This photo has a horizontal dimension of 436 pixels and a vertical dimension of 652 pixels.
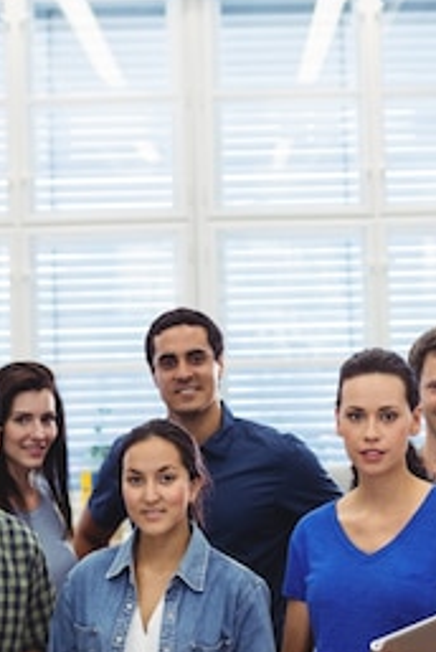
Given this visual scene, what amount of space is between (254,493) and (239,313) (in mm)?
4748

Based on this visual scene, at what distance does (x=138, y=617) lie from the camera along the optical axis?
2336 mm

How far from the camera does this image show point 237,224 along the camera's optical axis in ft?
24.6

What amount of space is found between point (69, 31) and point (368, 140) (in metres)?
1.87

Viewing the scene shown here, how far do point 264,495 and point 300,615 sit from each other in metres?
0.50

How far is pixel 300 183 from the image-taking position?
752 centimetres

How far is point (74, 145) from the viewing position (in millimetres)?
7579

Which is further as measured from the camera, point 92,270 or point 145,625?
point 92,270

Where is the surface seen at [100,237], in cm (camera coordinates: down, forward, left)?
(-51, 753, 68)

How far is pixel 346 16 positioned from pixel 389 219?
1.22m

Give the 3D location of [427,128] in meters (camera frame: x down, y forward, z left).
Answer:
(-1.16, 7.51, -1.23)

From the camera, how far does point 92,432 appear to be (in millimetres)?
7571

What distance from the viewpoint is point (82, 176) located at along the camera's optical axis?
7.57 meters

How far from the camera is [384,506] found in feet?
7.50

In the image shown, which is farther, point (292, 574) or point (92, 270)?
point (92, 270)

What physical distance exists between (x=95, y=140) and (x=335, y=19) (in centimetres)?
158

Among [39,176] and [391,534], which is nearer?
[391,534]

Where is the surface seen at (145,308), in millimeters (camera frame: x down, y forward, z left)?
(-105, 7561, 416)

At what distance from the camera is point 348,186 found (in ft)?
24.7

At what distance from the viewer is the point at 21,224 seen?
752cm

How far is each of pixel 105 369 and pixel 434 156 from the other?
228 cm
